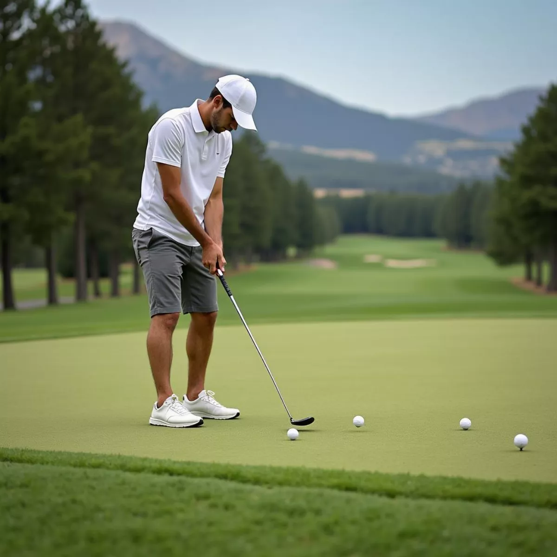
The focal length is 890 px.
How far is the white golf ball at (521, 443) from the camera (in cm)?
423.4
